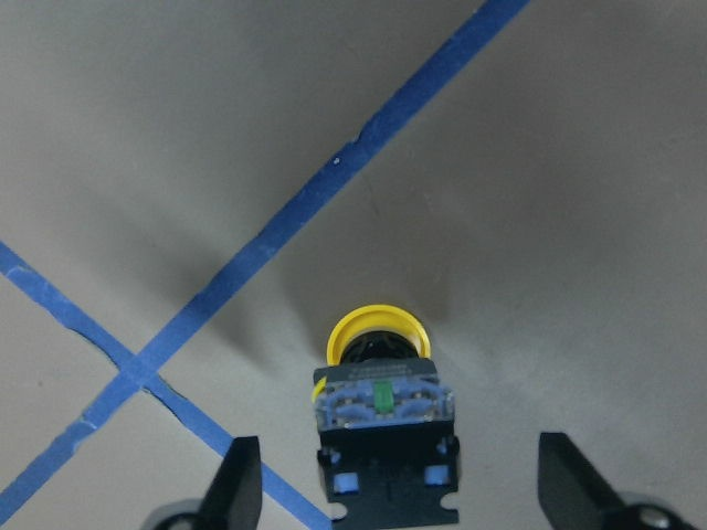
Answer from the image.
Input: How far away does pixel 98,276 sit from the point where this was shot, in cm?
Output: around 18.7 cm
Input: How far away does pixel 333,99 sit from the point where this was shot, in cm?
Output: around 17.3 cm
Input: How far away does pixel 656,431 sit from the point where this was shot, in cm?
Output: around 20.8 cm
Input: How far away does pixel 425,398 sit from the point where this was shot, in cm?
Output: around 13.1 cm
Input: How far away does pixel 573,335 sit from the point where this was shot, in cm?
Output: around 19.7 cm
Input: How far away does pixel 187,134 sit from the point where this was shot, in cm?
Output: around 17.5 cm
